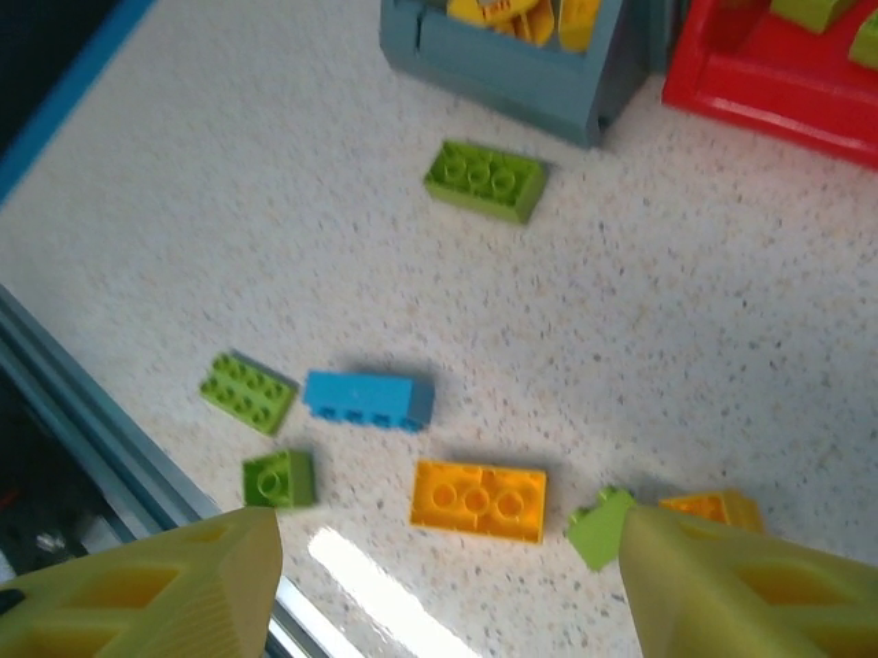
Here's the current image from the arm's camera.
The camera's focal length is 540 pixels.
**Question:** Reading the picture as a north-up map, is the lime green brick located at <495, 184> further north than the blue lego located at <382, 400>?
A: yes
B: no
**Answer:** A

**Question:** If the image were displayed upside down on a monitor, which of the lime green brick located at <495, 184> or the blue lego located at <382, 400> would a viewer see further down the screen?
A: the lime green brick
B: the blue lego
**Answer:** A

